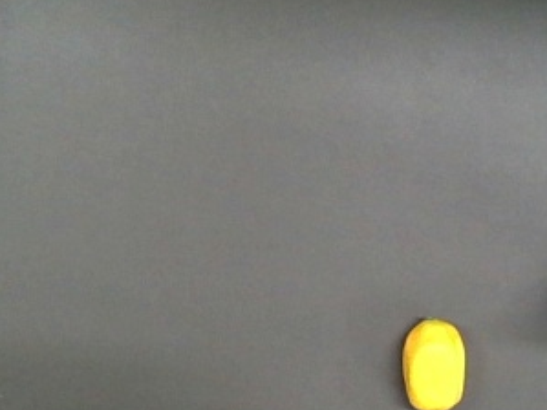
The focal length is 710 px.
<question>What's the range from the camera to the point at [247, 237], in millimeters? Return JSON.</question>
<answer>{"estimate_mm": 607}</answer>
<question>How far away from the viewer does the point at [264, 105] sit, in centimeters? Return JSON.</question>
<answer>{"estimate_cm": 60.1}</answer>
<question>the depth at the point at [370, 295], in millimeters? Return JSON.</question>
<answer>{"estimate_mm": 601}</answer>
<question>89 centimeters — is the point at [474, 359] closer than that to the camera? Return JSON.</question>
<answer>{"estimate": true}</answer>
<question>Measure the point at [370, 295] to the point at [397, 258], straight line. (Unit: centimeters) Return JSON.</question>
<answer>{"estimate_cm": 3.9}</answer>
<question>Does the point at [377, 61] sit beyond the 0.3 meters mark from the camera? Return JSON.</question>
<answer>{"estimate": true}</answer>
